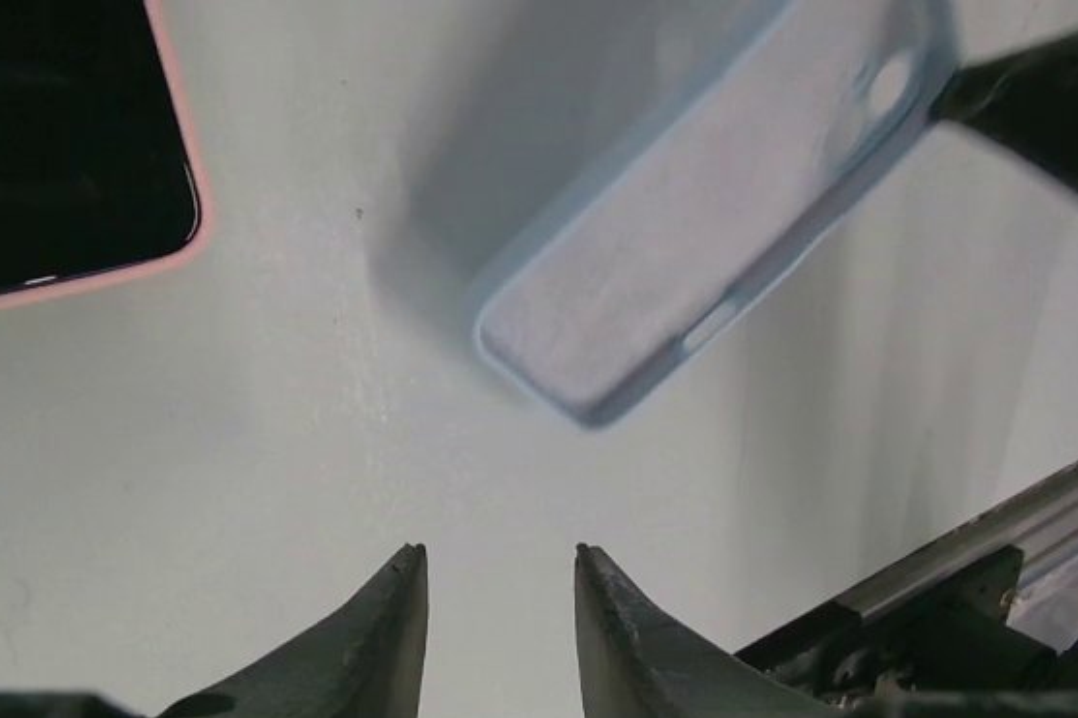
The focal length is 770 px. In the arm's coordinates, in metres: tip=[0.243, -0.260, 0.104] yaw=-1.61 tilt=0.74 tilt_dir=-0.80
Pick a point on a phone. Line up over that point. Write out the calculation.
Phone: pixel (45, 169)
Spot straight below the gripper: (329, 421)
Error right in the picture ≈ -0.060 m
Error up in the picture ≈ 0.070 m
Picture right, in the arm's axes = (cos(yaw), sin(yaw)) = (cos(-1.61), sin(-1.61)) = (-0.039, -0.999)
Picture up, in the arm's axes = (-sin(yaw), cos(yaw)) = (0.999, -0.039)
Move = error right · picture right + error up · picture up = -0.060 · (-0.039, -0.999) + 0.070 · (0.999, -0.039) = (0.072, 0.057) m
Goal = tip + move = (0.243, -0.260) + (0.072, 0.057) = (0.315, -0.203) m
Distance to move = √(0.072² + 0.057²) = 0.092 m
Lined up already (within 0.02 m)? 0.092 ≥ 0.02, so no
